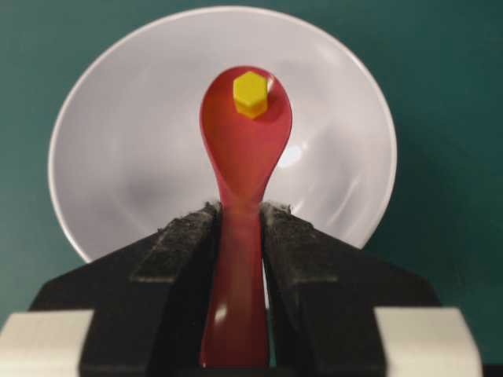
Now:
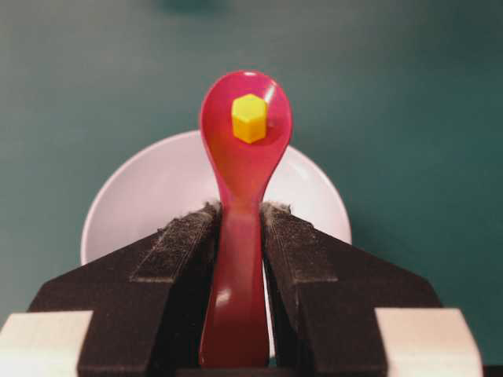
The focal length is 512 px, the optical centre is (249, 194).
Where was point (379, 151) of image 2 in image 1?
[418, 31]
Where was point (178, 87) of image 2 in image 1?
out of view
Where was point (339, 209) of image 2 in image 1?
[379, 103]
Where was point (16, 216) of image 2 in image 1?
out of view
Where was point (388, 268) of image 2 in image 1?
on the gripper
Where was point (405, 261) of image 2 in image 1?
[456, 165]
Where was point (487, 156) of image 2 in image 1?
out of view
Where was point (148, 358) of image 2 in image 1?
on the gripper
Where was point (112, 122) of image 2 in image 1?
[87, 14]
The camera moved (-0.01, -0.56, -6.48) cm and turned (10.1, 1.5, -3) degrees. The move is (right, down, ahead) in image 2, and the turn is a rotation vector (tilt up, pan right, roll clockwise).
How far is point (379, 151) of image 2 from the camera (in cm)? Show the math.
Same point in image 1: (418, 31)
Lens distortion: small
With the camera's turn undone = (418, 31) rotated by (-10.1, -1.5, 3) degrees = (403, 135)
Shift in x = 403 - 379 = 24 px
Pixels from centre = 403 - 249 = 154 px
Depth = (focal length * move right - pixels from centre * move ahead) / shift = (512 * (-0.01) - 154 * (-6.48)) / 24 = (-5.12 - (-997.92)) / 24 = 992.8 / 24 = 41.4 cm
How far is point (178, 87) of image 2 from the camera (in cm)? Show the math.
Same point in image 1: out of view, so can't triangulate
Estimated depth: about 44.5 cm
